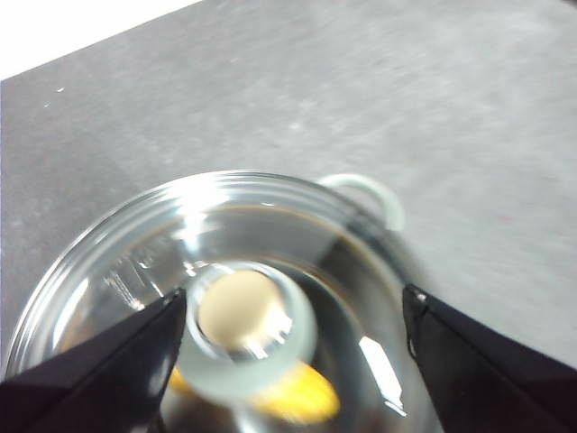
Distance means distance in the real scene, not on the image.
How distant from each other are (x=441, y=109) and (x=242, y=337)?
0.470 m

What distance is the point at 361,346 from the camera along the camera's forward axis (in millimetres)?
310

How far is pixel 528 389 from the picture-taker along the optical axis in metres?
0.074

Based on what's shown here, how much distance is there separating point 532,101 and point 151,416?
62.8cm

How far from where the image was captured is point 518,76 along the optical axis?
59.8 cm

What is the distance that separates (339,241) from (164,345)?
0.670 feet

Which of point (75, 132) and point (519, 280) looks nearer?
point (519, 280)

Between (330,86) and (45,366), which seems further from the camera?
(330,86)

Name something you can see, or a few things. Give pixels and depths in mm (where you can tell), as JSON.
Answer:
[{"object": "glass", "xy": [136, 262]}, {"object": "corn", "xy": [302, 397], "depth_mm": 274}, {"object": "knob", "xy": [244, 329], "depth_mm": 186}]

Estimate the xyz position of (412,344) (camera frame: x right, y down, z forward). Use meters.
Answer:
(0.036, 0.039, 0.125)

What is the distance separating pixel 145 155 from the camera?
18.37 inches

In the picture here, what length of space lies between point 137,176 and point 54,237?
10.2cm

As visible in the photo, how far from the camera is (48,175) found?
0.443 m

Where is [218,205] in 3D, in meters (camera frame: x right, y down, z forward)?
(-0.054, -0.008, 0.286)

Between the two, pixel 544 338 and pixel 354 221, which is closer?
pixel 354 221

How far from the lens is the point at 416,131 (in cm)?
52.5

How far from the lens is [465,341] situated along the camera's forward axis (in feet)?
0.308

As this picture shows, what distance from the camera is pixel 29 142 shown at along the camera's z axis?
18.30 inches
